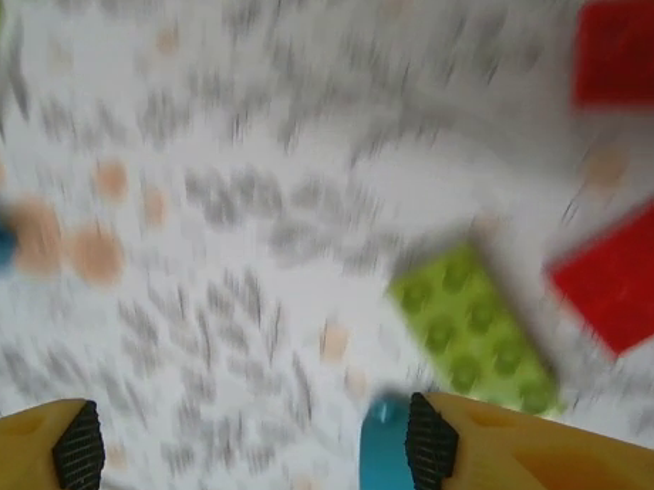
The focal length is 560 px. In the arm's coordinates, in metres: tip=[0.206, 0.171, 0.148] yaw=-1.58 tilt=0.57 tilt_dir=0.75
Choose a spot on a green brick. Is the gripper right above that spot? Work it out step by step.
Green brick: pixel (471, 324)
Where the gripper would land: (388, 287)
Offset right in the image: about 0.030 m
Offset up in the image: about -0.008 m
Image right, in the arm's axes = (cos(yaw), sin(yaw)) = (cos(-1.58), sin(-1.58)) = (-0.009, -1.000)
Image up, in the arm's axes = (-sin(yaw), cos(yaw)) = (1.000, -0.009)
Move = offset right * image right + offset up * image up = 0.030 * (-0.009, -1.000) + (-0.008) * (1.000, -0.009) = (-0.008, -0.030) m
Target = tip + move = (0.206, 0.171) + (-0.008, -0.030) = (0.198, 0.141) m
Distance to move = sqrt((-0.008)^2 + (-0.030)^2) = 0.031 m
Lined up (within 0.02 m)? 0.031 >= 0.02, so no
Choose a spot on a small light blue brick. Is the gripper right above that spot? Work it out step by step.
Small light blue brick: pixel (386, 466)
Where the gripper would land: (388, 287)
Offset right in the image: about 0.003 m
Offset up in the image: about -0.059 m
Image right, in the arm's axes = (cos(yaw), sin(yaw)) = (cos(-1.58), sin(-1.58)) = (-0.009, -1.000)
Image up, in the arm's axes = (-sin(yaw), cos(yaw)) = (1.000, -0.009)
Move = offset right * image right + offset up * image up = 0.003 * (-0.009, -1.000) + (-0.059) * (1.000, -0.009) = (-0.059, -0.002) m
Target = tip + move = (0.206, 0.171) + (-0.059, -0.002) = (0.147, 0.169) m
Distance to move = sqrt((-0.059)^2 + (-0.002)^2) = 0.059 m
Lined up (within 0.02 m)? 0.059 >= 0.02, so no
